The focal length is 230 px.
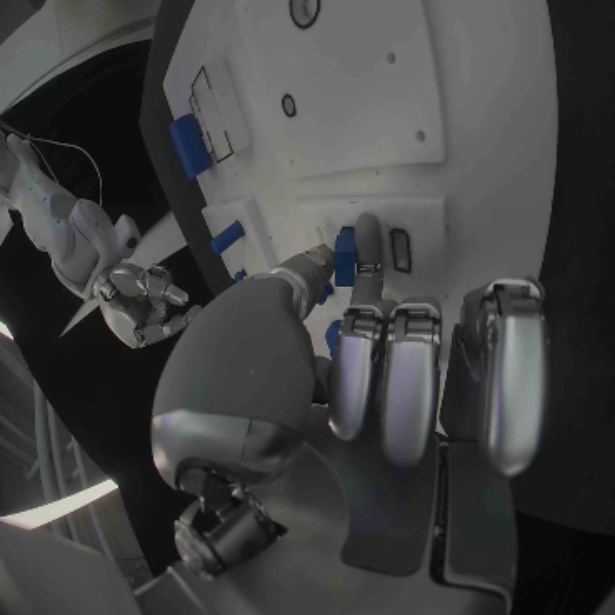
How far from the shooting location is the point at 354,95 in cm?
8.6

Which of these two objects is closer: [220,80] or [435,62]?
[435,62]

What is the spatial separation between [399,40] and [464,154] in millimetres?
47

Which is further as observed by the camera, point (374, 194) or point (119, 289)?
point (119, 289)

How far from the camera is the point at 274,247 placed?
236 mm

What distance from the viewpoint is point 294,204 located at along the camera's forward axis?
0.164m

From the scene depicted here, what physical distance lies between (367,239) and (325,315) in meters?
0.130

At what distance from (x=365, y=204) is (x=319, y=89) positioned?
56mm

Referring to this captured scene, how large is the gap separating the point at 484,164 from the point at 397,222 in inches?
1.96

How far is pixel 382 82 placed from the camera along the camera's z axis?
0.074 metres

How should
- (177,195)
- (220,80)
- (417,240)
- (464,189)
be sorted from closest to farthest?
(464,189) < (417,240) < (220,80) < (177,195)

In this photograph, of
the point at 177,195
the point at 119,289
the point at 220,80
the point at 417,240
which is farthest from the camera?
the point at 177,195

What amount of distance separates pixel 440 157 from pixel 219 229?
280 millimetres

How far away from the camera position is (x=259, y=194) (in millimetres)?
203

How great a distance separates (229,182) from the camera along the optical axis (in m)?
0.232

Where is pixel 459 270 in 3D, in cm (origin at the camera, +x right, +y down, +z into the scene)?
(8.2, -1.4, 10.6)

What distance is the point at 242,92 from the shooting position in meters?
0.143

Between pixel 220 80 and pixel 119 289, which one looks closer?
pixel 220 80

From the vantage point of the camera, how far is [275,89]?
113 mm

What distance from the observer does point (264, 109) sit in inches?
5.49

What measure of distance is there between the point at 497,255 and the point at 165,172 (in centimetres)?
58.9

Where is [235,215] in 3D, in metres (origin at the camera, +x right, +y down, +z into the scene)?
(-0.079, -0.079, 0.234)

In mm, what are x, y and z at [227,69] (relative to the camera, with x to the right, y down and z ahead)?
(-67, -150, 136)
